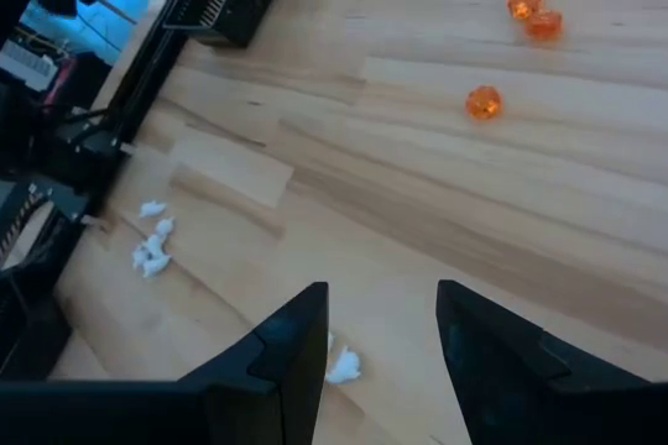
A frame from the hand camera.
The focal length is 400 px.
- vertical distance from gripper axis to the white trinket at pixel (343, 364) (tool frame)? Report lengths in metres.
- Down by 0.125m.
